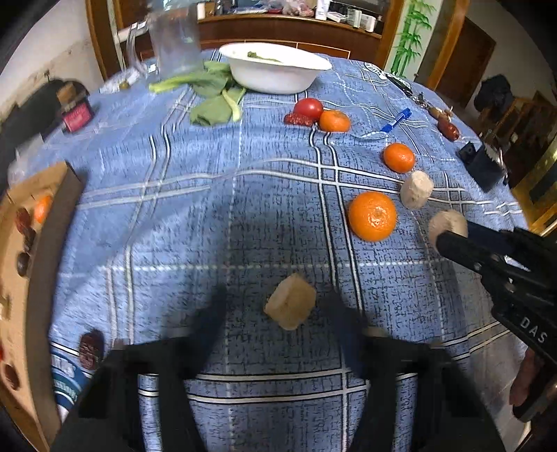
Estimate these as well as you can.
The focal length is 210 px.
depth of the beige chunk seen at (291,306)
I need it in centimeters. Estimated at 10.4 cm.
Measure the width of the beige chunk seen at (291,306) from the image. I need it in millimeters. That'd be about 28 mm.
